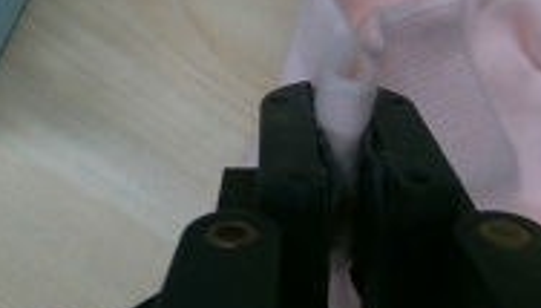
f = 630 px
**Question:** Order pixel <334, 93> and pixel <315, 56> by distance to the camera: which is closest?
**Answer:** pixel <334, 93>

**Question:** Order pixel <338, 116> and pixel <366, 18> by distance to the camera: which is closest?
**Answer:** pixel <338, 116>

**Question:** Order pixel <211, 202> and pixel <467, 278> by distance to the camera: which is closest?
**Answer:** pixel <467, 278>

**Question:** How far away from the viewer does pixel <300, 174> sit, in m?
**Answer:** ~0.080 meters

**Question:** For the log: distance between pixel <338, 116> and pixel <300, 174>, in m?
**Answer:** ~0.020 meters

